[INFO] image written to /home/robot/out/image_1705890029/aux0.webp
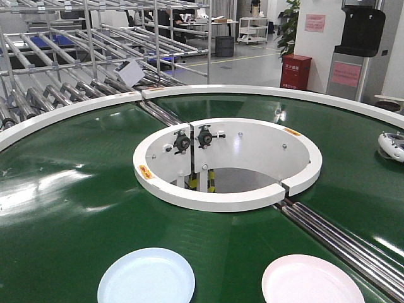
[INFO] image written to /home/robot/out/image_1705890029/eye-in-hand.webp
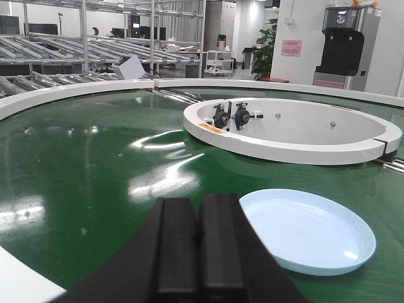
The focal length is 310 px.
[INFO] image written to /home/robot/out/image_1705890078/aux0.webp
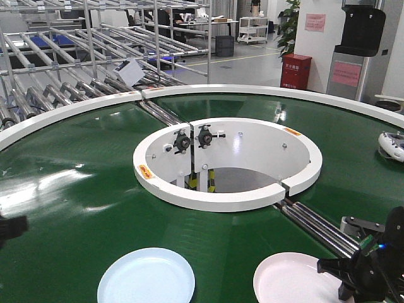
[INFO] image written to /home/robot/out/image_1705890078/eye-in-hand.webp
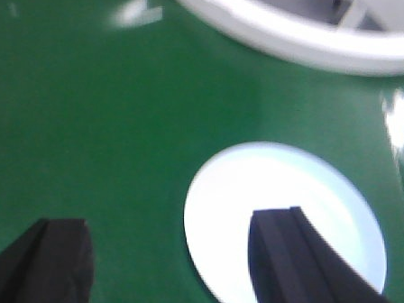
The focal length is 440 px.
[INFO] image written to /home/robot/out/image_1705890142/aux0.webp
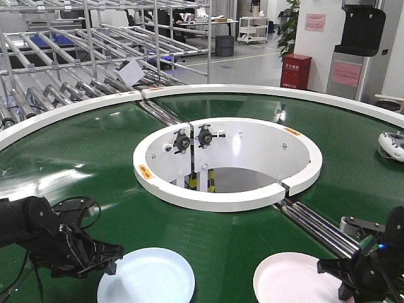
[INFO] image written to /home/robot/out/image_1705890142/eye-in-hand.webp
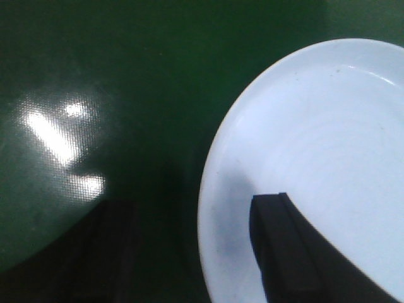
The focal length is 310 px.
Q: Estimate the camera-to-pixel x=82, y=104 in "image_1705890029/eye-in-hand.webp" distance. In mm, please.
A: approx. 1094 mm
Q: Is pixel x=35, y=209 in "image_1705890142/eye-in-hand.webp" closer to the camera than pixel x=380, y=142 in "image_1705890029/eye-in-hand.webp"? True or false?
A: true
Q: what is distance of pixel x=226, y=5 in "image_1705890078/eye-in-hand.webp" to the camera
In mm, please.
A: approx. 564 mm
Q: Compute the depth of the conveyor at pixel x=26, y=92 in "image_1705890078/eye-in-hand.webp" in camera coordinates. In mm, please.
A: approx. 458 mm
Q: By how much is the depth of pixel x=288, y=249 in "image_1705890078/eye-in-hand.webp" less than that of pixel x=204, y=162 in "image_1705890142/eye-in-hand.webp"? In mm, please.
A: 70 mm
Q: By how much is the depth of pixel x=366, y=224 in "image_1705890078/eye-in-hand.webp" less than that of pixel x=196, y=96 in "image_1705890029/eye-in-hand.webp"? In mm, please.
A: 930 mm
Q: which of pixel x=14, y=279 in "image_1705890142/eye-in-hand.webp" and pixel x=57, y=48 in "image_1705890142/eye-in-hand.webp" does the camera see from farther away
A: pixel x=57, y=48 in "image_1705890142/eye-in-hand.webp"
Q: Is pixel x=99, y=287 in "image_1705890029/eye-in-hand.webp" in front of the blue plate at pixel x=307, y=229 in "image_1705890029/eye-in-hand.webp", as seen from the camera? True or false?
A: true
